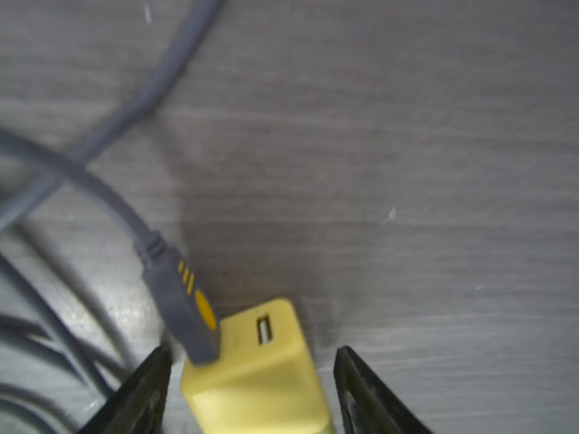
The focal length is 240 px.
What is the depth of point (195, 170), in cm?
7.7
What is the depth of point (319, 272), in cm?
9.3
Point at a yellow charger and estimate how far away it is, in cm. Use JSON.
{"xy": [256, 392], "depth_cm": 7.6}
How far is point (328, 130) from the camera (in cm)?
7.7
